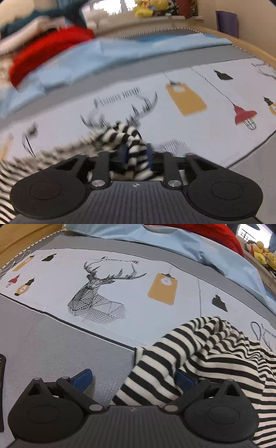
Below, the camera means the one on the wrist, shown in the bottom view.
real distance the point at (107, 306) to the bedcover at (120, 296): 3.9 cm
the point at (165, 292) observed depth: 28.3 cm
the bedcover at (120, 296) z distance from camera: 25.9 cm
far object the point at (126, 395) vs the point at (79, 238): The point at (79, 238)
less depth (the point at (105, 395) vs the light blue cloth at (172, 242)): The point at (105, 395)
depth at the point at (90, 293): 25.5 cm
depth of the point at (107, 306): 24.1 cm
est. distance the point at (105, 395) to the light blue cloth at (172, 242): 63.0 cm
